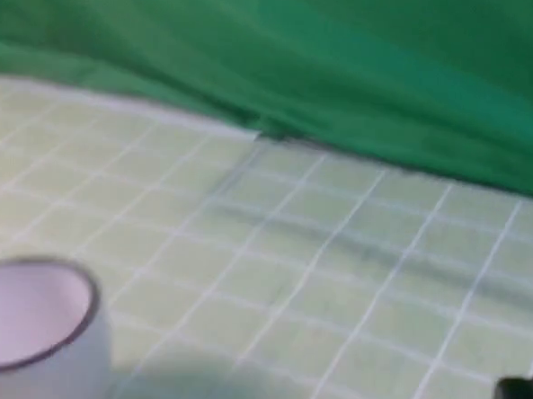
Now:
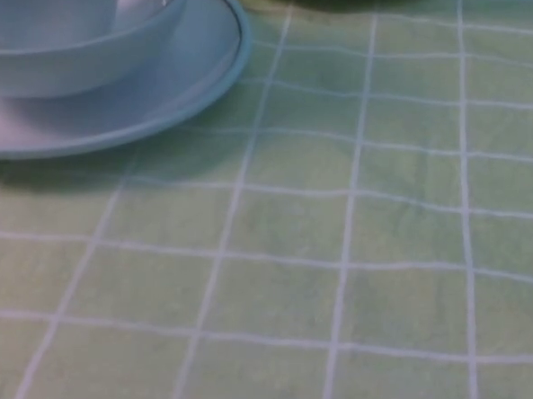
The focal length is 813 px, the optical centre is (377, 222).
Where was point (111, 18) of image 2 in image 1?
out of view
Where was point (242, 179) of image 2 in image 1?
out of view
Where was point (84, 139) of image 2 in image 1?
out of view
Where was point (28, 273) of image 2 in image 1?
out of view
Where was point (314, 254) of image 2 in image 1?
out of view
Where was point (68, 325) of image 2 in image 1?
out of view
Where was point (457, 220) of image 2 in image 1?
out of view
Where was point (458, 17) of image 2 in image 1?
out of view
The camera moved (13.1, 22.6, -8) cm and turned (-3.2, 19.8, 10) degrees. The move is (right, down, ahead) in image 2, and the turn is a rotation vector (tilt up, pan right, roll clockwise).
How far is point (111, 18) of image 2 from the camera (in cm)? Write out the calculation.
Match in image 1: out of view, so can't triangulate
Depth ≈ 36.9 cm
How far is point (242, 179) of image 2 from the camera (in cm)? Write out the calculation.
Match in image 1: out of view, so can't triangulate
Depth ≈ 35.0 cm
